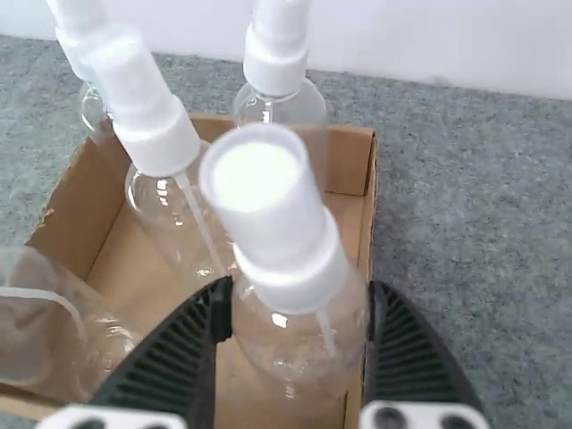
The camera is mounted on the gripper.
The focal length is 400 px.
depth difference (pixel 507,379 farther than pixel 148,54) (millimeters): 82
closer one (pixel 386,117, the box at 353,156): box at 353,156
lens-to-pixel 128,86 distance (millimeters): 114
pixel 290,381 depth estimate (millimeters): 117
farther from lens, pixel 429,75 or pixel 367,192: pixel 429,75
